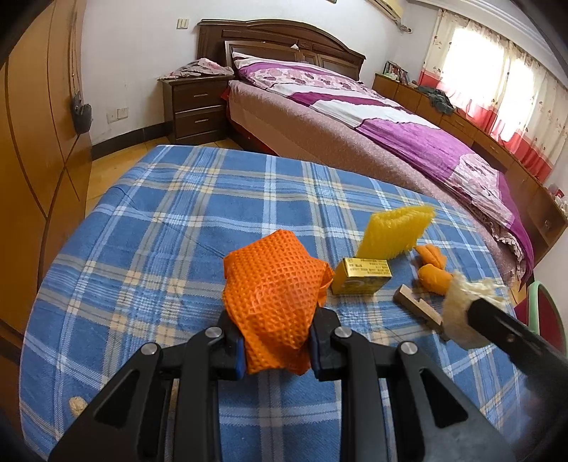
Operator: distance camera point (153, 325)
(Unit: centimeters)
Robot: 11.8
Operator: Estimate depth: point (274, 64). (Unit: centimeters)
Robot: 132.5
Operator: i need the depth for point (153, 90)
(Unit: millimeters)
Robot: 1153
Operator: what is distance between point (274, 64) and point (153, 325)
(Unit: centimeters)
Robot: 184.8
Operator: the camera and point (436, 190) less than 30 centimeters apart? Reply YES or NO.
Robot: NO
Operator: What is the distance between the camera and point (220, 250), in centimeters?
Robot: 17.1
